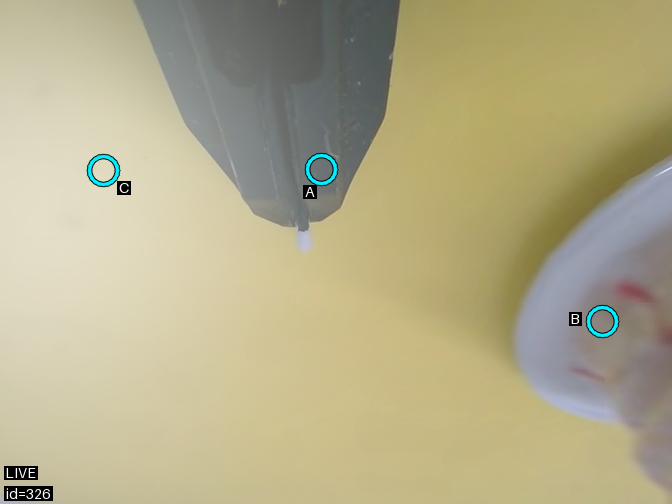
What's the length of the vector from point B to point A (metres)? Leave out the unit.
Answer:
0.095
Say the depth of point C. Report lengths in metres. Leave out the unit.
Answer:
0.113
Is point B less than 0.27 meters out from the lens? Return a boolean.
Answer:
true
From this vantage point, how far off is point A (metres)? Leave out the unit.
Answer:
0.071
